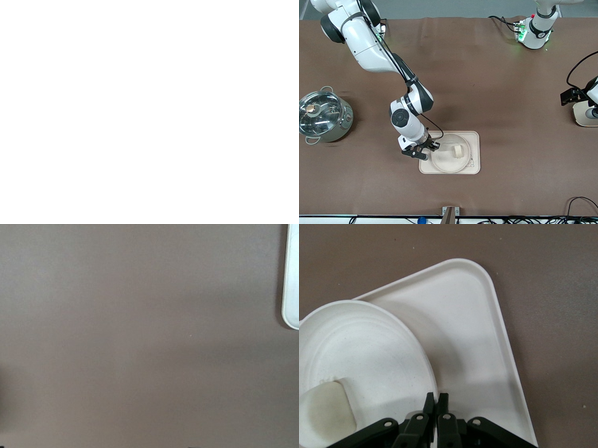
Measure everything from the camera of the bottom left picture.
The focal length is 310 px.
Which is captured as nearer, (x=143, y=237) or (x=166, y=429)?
(x=143, y=237)

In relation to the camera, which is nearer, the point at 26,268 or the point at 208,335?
the point at 26,268

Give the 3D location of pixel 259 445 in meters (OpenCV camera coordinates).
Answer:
(0.208, 0.209, 0.602)

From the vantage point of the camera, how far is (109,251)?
51.2 cm

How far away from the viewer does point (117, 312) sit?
20.91 inches

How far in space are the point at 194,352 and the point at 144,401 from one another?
0.127 meters

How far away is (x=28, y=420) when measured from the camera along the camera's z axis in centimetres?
55.1

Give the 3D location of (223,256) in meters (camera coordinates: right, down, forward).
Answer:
(0.122, -0.132, 0.532)

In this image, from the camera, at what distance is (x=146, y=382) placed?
0.559 m

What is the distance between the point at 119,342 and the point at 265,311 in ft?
0.841

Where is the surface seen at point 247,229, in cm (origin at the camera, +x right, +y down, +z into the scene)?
(15.8, -17.4, 52.8)

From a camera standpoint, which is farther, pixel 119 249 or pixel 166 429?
pixel 166 429

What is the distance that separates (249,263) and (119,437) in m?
0.384

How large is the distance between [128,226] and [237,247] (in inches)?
7.20

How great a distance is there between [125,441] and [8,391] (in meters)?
0.238

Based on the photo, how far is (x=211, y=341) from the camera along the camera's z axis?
1.826 ft

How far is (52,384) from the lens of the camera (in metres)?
0.543

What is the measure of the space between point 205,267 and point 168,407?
25.6cm

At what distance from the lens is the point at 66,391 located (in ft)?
1.796

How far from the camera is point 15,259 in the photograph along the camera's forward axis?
49.9 cm

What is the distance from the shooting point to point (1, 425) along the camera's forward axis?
1.797ft
